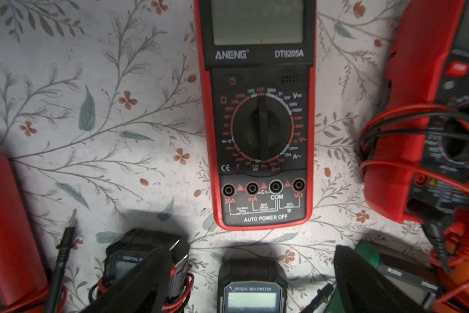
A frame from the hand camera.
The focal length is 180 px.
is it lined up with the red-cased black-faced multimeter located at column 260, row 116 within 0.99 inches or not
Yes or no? no
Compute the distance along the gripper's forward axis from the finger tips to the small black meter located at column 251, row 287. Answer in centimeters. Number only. 2.8
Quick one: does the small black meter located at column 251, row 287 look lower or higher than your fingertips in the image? lower
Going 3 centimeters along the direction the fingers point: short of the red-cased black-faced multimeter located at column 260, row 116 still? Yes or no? yes
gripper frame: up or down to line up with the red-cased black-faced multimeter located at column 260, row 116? up
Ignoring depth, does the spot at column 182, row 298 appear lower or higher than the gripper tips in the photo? lower
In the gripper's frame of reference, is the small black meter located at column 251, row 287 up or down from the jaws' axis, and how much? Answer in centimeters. 8.1 down
